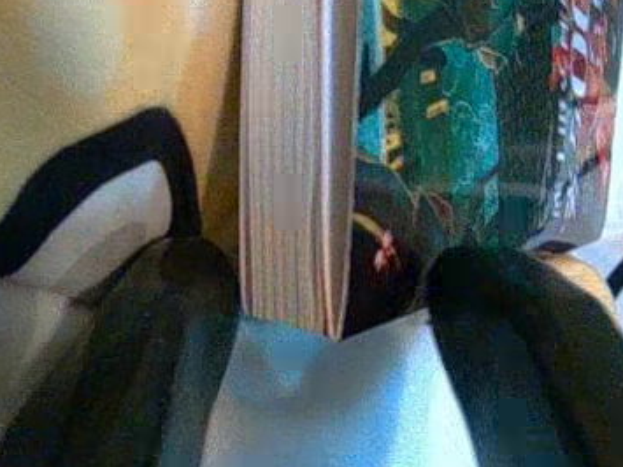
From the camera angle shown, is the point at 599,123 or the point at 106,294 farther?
the point at 599,123

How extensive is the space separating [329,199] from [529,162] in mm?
62

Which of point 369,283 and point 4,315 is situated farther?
point 369,283

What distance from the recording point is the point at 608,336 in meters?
0.075

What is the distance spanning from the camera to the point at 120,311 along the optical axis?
78mm

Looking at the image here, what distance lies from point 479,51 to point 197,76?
0.053 m

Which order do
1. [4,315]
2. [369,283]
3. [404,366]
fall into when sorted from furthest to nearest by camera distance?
[404,366], [369,283], [4,315]

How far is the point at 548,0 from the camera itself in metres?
0.140

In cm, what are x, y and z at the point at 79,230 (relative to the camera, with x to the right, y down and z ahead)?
(-2.6, 0.0, 8.0)

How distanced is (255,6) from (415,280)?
0.047 m

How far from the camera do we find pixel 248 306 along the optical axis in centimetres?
9.7

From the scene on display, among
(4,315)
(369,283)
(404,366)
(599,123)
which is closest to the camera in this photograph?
(4,315)

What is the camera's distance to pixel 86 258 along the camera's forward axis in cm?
8.4

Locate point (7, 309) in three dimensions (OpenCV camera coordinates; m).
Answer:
(-0.034, 0.009, 0.079)

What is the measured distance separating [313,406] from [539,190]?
68 millimetres

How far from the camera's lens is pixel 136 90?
7.9 cm

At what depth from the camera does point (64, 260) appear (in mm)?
81

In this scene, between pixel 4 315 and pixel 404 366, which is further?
pixel 404 366

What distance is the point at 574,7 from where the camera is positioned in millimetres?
153

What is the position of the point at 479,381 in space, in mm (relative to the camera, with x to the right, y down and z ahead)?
(21, 19, 93)

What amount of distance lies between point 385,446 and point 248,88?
0.060m

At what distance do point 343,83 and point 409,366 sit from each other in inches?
2.08

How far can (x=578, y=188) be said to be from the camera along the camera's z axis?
16.7 centimetres
